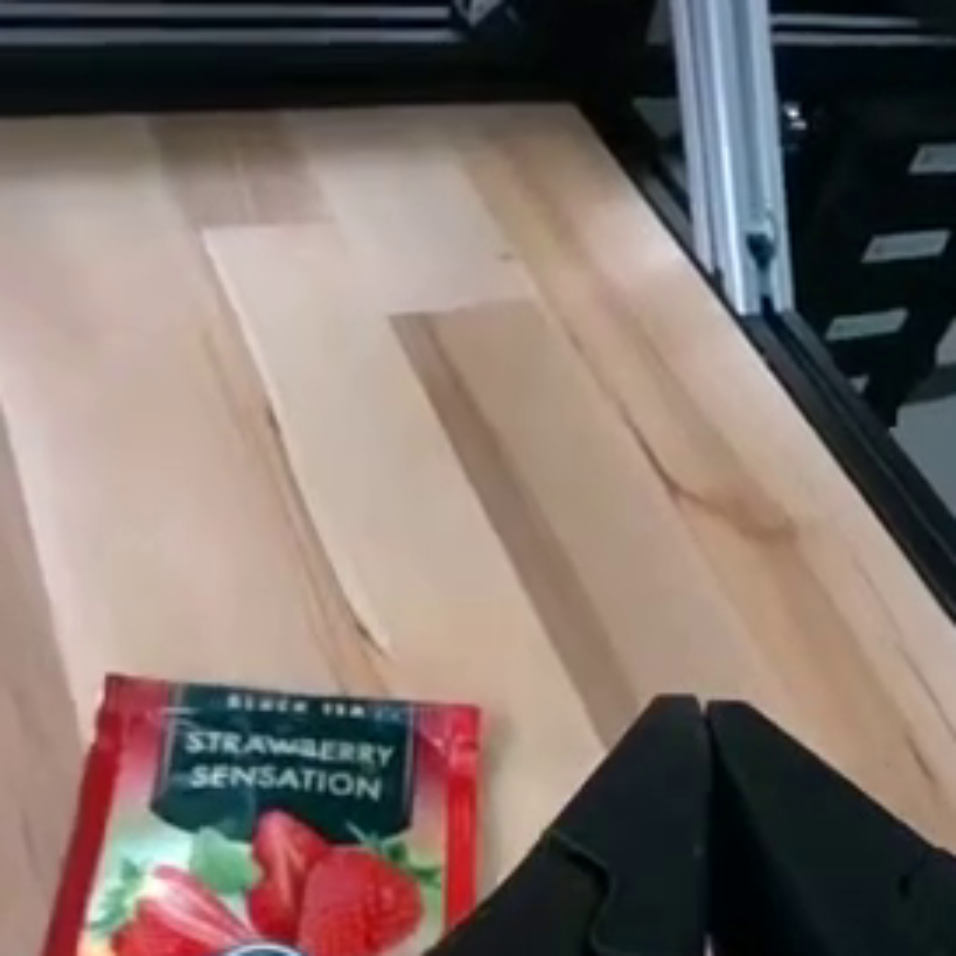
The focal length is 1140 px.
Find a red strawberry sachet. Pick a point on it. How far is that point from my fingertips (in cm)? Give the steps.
Where the fingertips would meet: at (722, 762), depth ~ 11.0 cm
Red strawberry sachet: at (271, 863), depth ~ 18.3 cm
Forward = object depth - fingertip depth = 18.3 - 11.0 = 7.3 cm
Right of the fingertips ~ -6.6 cm
Down from the fingertips ~ 2.9 cm
Straight-line distance = sqrt(forward**2 + right**2 + down**2) = sqrt(7.3**2 + (-6.6)**2 + 2.9**2) = 10.3 cm
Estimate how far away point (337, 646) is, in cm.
21.8
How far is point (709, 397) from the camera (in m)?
0.29
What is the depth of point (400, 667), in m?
0.22
